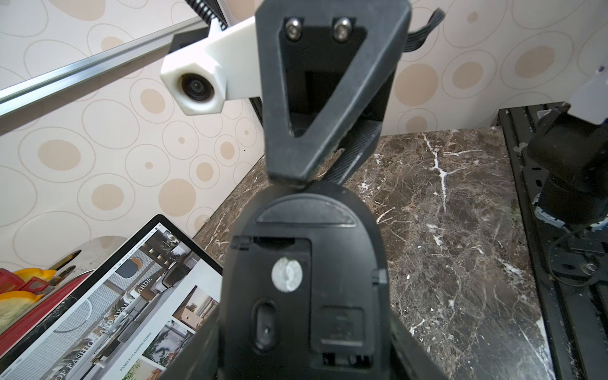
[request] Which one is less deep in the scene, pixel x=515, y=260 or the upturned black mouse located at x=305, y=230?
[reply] That's the upturned black mouse located at x=305, y=230.
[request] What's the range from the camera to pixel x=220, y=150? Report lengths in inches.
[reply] Depth: 28.7 in.
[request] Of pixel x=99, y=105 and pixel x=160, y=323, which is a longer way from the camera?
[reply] Farther: pixel x=99, y=105
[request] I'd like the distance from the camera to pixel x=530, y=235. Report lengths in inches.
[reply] 12.1 in.
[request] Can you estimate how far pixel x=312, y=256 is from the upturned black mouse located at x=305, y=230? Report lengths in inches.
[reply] approx 0.3 in
